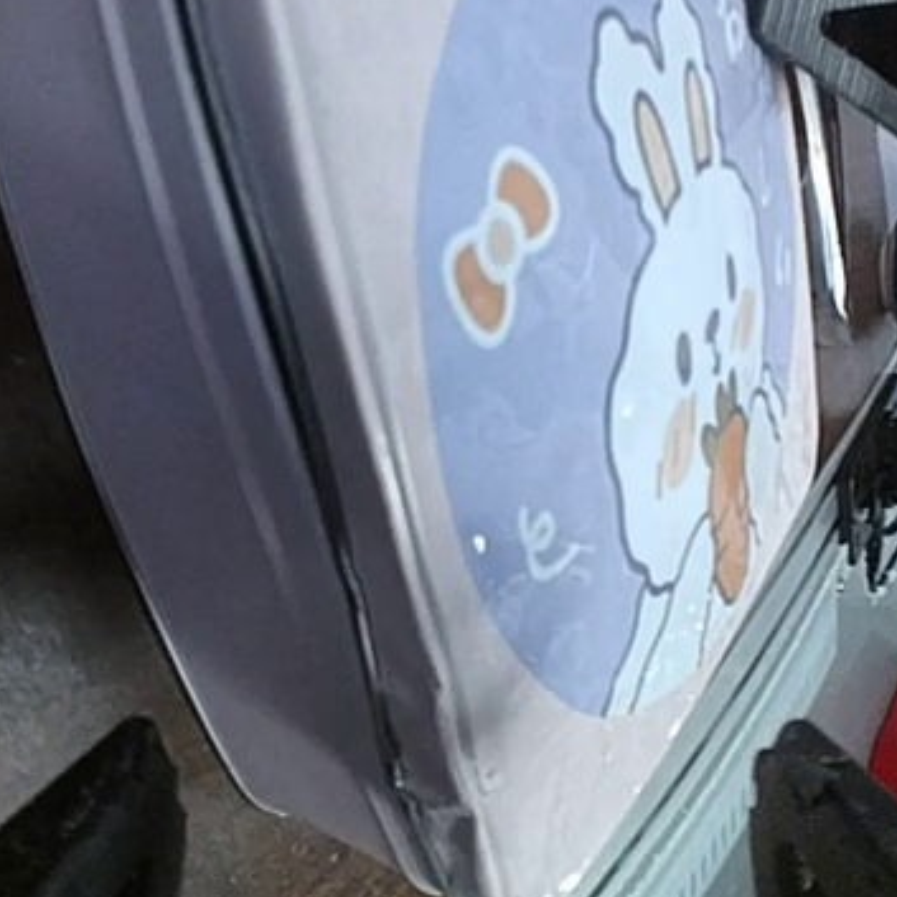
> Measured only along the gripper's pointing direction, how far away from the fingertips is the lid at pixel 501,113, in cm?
4
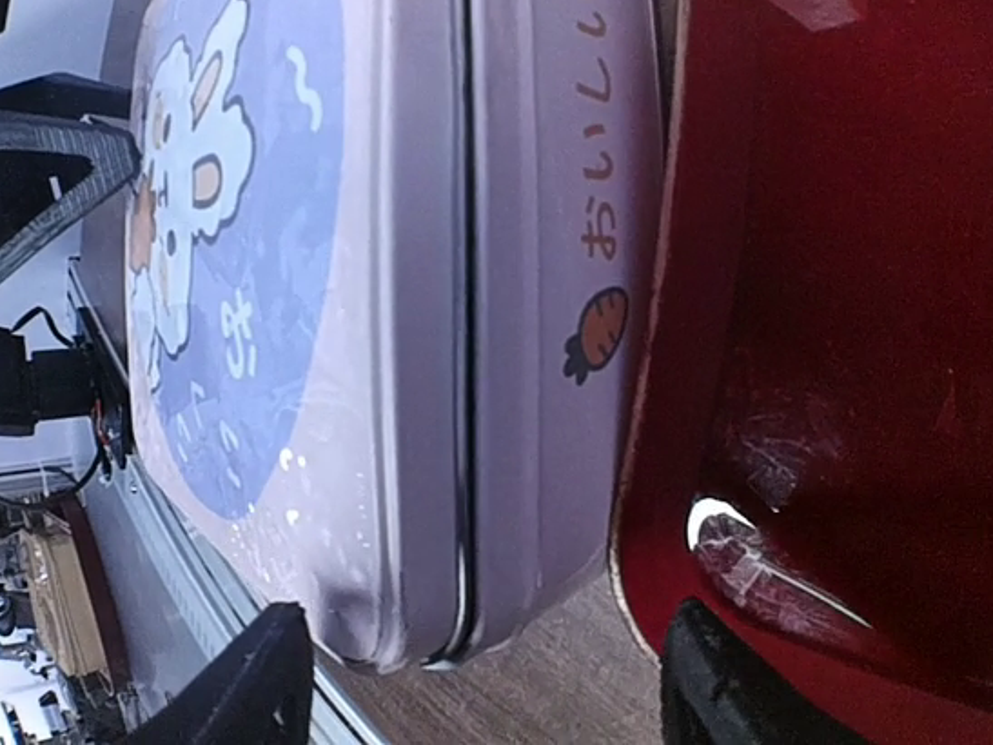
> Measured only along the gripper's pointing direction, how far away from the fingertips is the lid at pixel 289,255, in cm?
3
